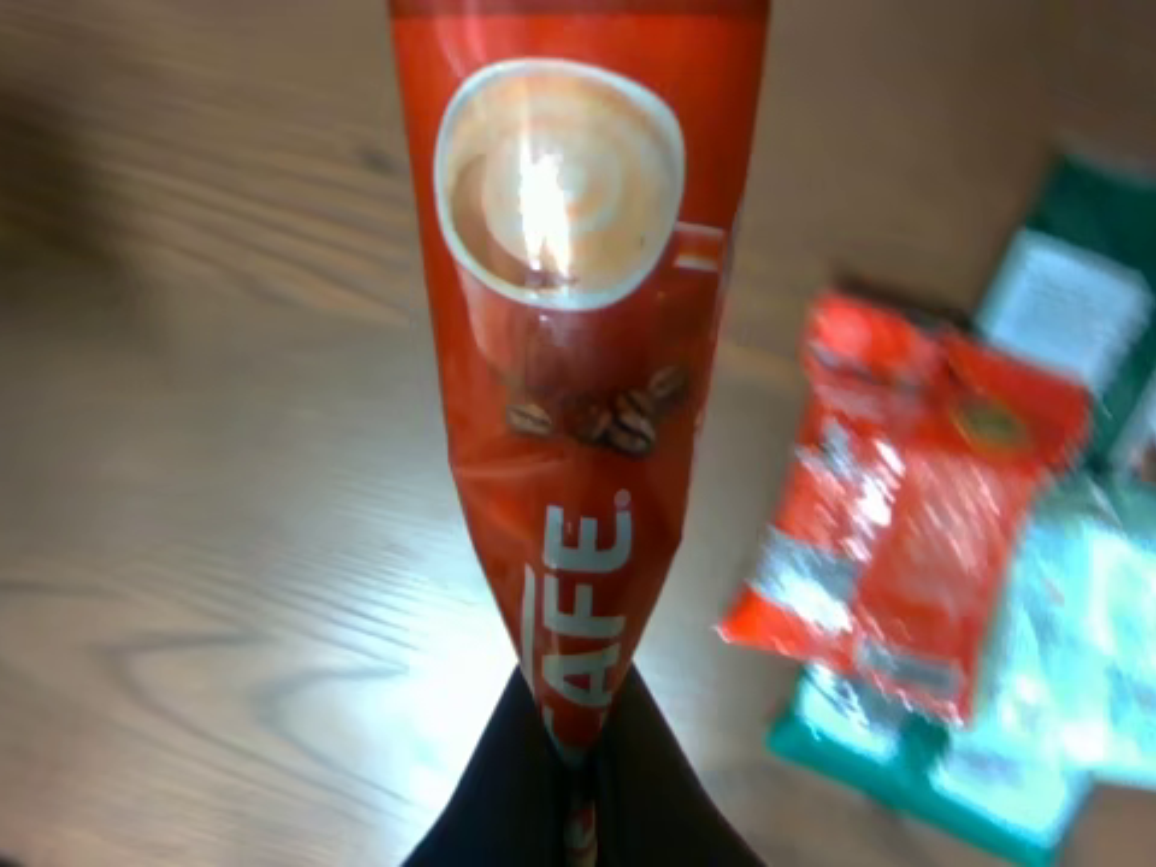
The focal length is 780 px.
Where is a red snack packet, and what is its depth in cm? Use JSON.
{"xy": [940, 432], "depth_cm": 31.9}
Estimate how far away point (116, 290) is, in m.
0.417
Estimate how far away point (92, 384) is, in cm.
42.8
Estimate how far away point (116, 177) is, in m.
0.408
